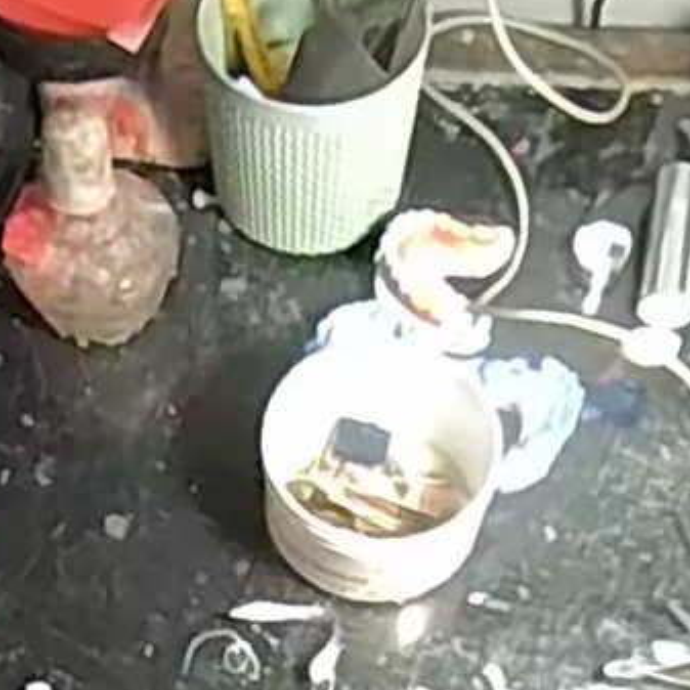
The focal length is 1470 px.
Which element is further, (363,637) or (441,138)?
(441,138)

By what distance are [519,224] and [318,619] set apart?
22.0cm

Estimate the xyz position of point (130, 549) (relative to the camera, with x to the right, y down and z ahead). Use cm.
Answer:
(-9.1, 8.7, 61.6)

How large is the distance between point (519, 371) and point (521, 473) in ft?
0.15

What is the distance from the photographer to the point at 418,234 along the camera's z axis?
0.68 metres

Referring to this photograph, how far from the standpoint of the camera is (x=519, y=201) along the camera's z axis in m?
0.72

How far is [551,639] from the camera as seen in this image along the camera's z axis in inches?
23.67

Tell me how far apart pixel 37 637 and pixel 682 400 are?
11.84 inches

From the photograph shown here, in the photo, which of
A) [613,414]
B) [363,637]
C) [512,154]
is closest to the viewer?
[363,637]

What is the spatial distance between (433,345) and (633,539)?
11.9 centimetres

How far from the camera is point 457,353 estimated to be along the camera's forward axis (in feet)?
2.13

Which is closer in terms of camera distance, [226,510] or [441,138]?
[226,510]

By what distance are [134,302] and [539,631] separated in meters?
0.22

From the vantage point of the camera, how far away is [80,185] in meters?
0.60

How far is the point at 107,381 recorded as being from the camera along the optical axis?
0.66 metres

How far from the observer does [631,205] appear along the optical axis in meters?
0.74

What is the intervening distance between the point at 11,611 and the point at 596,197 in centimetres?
34.2

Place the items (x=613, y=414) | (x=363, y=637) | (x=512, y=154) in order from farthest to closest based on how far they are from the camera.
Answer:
(x=512, y=154) > (x=613, y=414) > (x=363, y=637)

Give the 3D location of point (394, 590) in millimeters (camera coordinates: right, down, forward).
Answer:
(20, 99, 592)

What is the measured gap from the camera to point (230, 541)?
0.62 meters

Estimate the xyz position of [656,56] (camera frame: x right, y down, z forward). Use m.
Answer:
(0.160, -0.148, 0.797)

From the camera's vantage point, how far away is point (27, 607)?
0.60 meters

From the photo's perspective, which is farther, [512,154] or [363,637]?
[512,154]
